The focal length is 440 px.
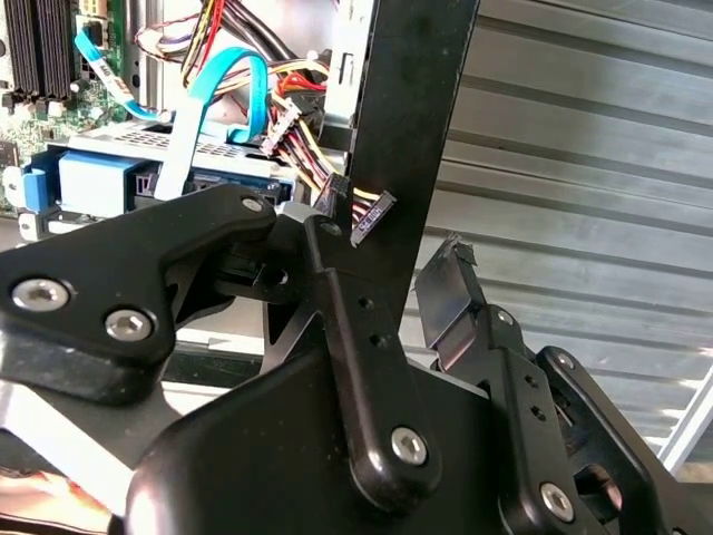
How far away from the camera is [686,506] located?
8.8 cm

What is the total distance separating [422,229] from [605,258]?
284mm

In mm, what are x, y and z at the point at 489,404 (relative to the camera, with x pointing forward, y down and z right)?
(94, 30, 29)

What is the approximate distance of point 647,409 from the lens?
0.467 m

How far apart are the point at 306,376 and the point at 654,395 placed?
51.5 cm

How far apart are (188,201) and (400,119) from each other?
0.096 meters

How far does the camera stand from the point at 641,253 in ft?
1.280

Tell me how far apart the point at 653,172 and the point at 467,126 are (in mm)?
164

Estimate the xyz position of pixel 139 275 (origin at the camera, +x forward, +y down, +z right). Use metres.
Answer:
(0.074, 0.002, -0.036)

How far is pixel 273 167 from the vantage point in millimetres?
200

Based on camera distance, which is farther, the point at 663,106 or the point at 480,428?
the point at 663,106

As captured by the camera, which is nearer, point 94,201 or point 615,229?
point 94,201

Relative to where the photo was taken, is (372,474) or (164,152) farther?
(164,152)

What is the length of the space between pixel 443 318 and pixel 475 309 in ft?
0.035

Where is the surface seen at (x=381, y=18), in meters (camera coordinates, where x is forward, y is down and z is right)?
(0.153, -0.086, 0.009)

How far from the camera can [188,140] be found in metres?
0.143

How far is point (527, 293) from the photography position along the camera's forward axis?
0.403 m

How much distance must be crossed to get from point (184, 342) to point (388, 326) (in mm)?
149

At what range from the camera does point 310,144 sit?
166mm

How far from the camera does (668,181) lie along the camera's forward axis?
1.194ft

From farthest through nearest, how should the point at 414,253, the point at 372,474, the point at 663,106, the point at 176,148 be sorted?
the point at 663,106 > the point at 414,253 > the point at 176,148 > the point at 372,474

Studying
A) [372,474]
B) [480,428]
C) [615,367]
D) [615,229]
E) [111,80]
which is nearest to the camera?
[372,474]

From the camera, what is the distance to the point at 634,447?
0.319ft
